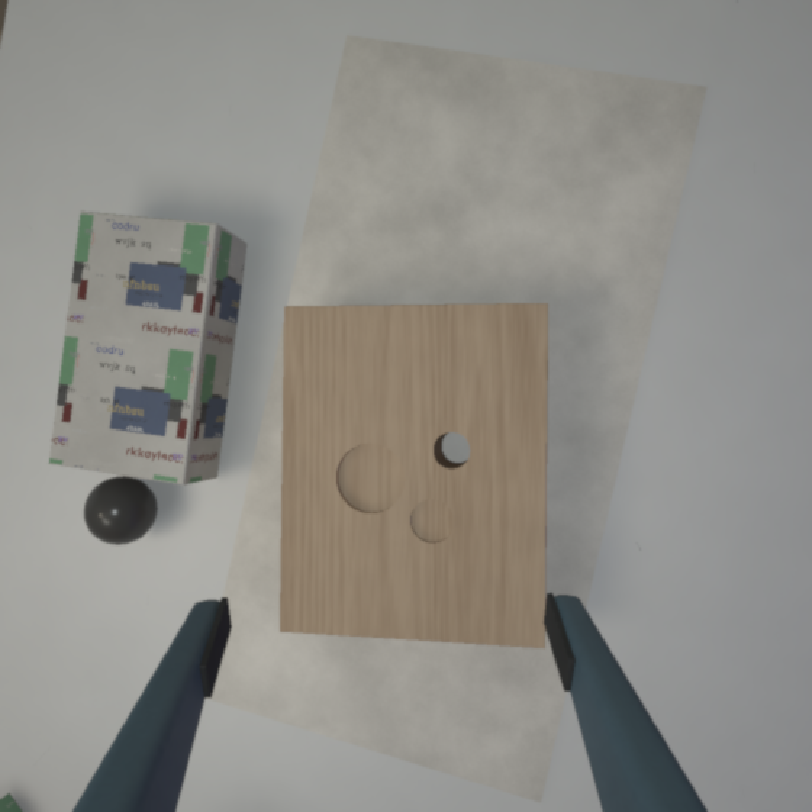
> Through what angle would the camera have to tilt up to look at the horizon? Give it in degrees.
81
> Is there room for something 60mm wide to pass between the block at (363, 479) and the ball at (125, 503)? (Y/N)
Y
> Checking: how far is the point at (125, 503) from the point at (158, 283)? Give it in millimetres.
133
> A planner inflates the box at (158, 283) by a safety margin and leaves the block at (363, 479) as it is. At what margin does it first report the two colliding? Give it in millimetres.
48
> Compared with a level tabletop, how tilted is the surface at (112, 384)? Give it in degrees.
0
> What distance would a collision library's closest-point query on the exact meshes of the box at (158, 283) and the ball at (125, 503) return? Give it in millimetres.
5
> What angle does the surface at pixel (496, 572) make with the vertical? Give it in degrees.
90
